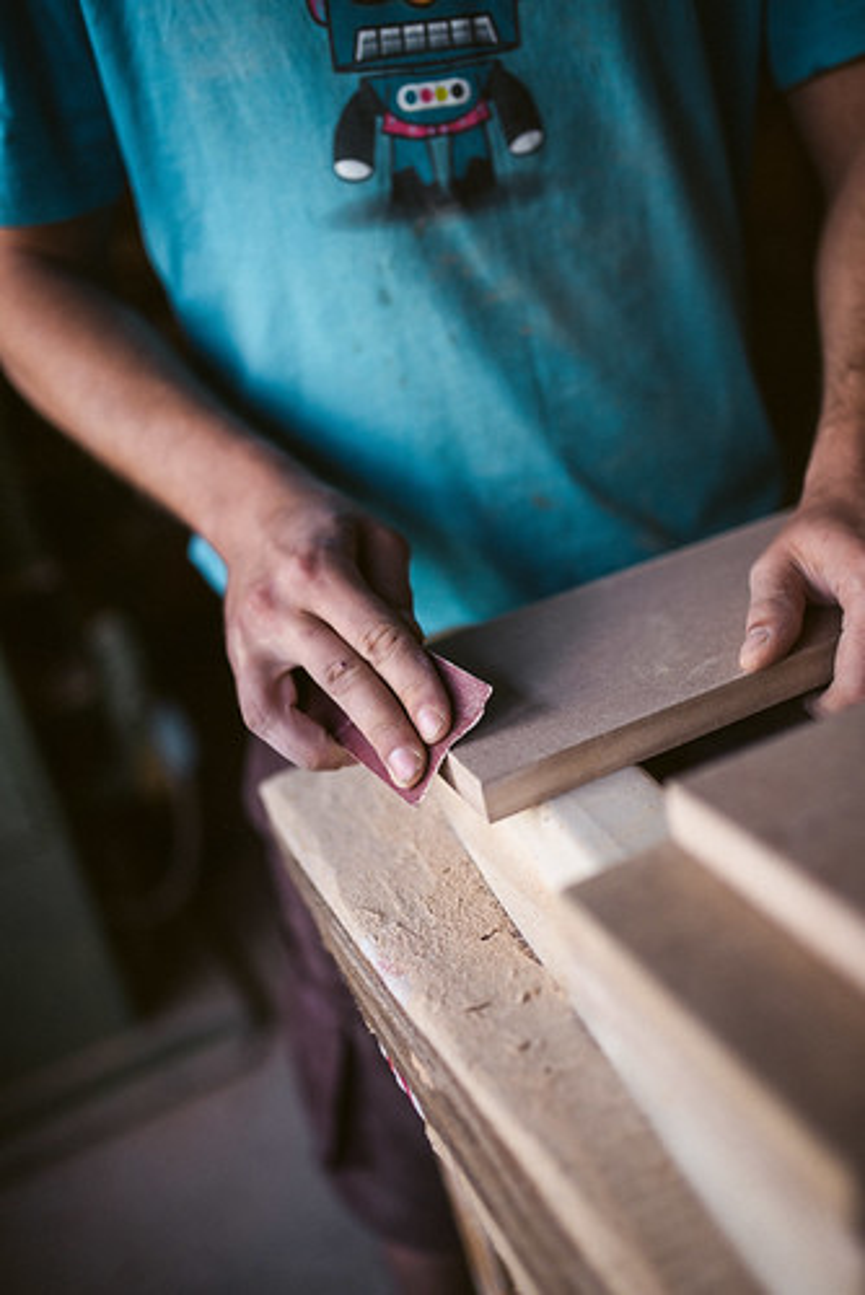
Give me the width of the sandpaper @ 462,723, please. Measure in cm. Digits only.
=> 7.3
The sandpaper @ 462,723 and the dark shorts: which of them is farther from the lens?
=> dark shorts
